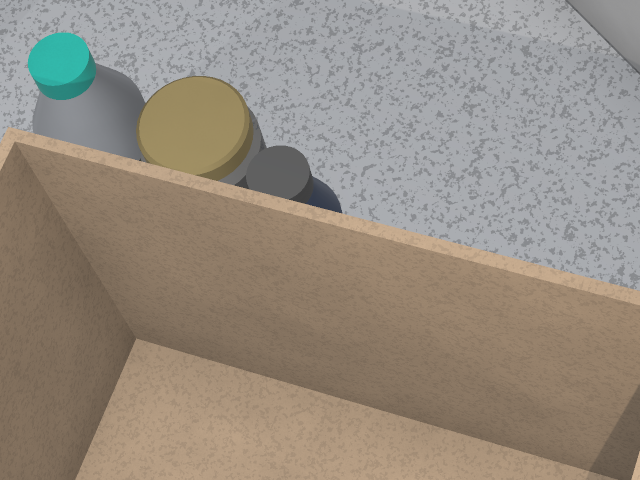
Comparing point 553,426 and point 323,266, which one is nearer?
point 323,266

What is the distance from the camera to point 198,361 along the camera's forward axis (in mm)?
880

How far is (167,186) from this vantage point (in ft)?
2.244

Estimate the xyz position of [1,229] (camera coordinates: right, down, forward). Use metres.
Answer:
(-0.139, -0.005, 0.708)

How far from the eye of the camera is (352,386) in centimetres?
83.4

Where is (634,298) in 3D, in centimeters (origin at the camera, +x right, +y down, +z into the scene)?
(12.1, 2.3, 62.6)

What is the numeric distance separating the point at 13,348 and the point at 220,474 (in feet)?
0.500

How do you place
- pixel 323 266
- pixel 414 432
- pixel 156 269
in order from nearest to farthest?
pixel 323 266 → pixel 156 269 → pixel 414 432

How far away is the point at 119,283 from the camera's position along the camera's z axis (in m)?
0.818

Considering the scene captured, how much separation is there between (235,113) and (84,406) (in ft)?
0.590

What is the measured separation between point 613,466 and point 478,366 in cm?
10.7

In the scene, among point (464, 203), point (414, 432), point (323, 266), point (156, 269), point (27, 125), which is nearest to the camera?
point (323, 266)

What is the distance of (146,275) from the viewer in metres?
0.793

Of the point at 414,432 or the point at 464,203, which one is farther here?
the point at 464,203

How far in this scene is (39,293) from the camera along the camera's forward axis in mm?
760

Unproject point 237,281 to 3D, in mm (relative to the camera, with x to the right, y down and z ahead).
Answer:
(-38, 19, 756)

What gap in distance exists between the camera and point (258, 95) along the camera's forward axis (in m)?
0.954

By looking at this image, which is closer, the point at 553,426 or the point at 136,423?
the point at 553,426

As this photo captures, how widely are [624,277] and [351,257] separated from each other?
24.0 cm

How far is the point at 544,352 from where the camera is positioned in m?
0.701

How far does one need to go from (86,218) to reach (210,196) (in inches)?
3.84

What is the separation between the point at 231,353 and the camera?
0.855m

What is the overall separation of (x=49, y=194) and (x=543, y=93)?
1.044 feet
